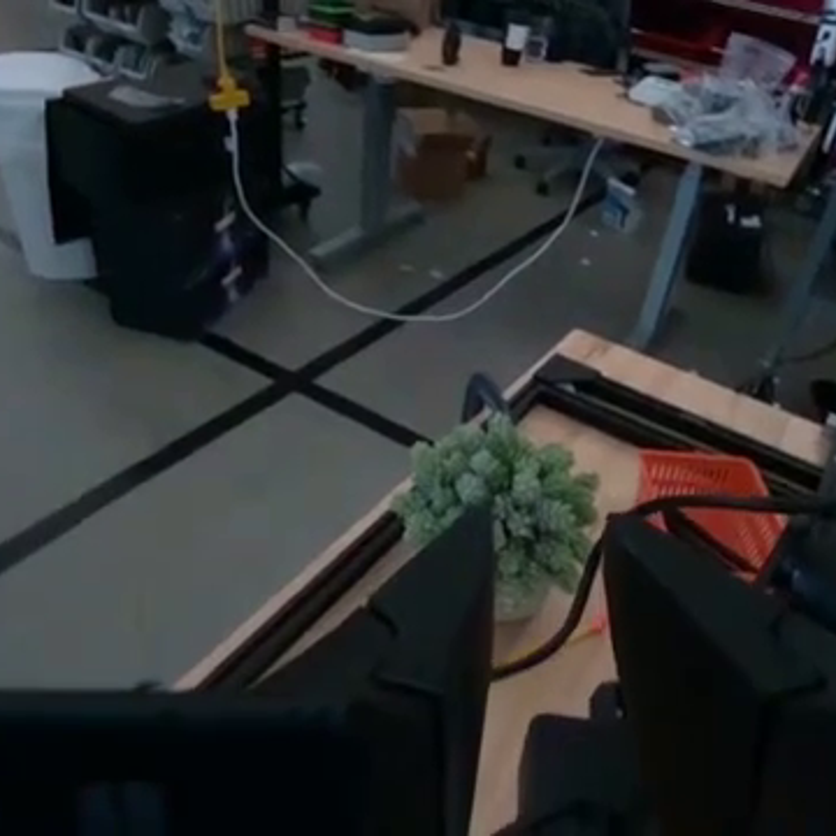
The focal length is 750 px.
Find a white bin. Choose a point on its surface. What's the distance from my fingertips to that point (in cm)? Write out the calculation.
Where the fingertips would meet: pixel (564, 556), depth ≈ 11.0 cm
White bin: pixel (8, 89), depth ≈ 210.0 cm
Forward = object depth - fingertip depth = 210.0 - 11.0 = 199.0 cm
Right of the fingertips ≈ -138.4 cm
Down from the fingertips ≈ -96.7 cm
Distance = sqrt(forward^2 + right^2 + down^2) = sqrt(199.0^2 + (-138.4)^2 + (-96.7)^2) = 261.0 cm
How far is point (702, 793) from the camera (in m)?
0.073
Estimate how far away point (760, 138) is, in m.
2.069
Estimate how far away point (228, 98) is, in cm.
213.7
